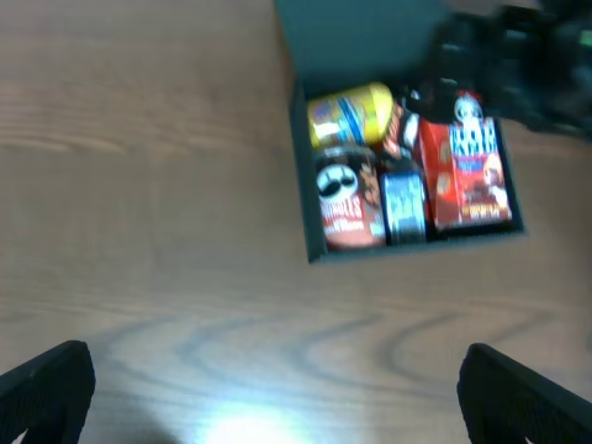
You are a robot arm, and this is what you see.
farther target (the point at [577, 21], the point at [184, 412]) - The point at [184, 412]
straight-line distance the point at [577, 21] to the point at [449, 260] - 28.1 centimetres
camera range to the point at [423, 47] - 42.0 centimetres
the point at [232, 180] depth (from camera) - 44.7 centimetres
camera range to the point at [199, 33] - 47.7 centimetres
